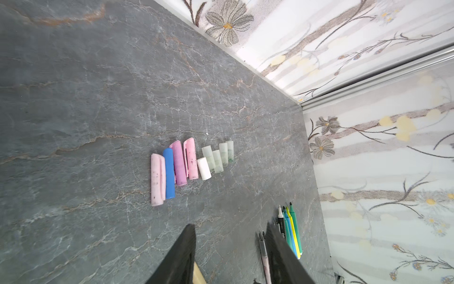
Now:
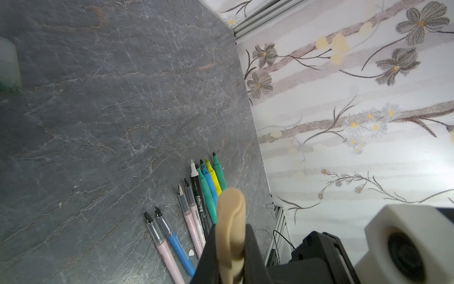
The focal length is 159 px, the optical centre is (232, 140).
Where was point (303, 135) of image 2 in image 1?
[368, 202]
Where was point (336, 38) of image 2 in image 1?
[400, 118]
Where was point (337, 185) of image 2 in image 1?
[416, 268]
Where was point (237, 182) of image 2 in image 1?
[304, 232]
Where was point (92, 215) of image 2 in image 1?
[242, 225]
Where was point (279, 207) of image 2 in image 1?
[339, 276]
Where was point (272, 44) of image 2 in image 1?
[335, 117]
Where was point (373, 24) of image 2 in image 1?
[442, 111]
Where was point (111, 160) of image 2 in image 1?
[248, 196]
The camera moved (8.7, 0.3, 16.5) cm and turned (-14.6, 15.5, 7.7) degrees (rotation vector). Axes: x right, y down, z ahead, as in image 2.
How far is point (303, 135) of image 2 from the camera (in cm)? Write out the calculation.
Same point in image 1: (368, 202)
Lens distortion: small
Corrected for the turn = (368, 202) rotated by (14.6, -15.5, -7.7) degrees = (305, 140)
Parallax in y = 140 - 135 = 5 px, too small to triangulate
Estimated depth ≈ 62.4 cm
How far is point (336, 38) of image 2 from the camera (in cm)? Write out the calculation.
Same point in image 1: (400, 118)
Lens distortion: small, but non-square pixels can throw off triangulation
Estimated depth ≈ 52.3 cm
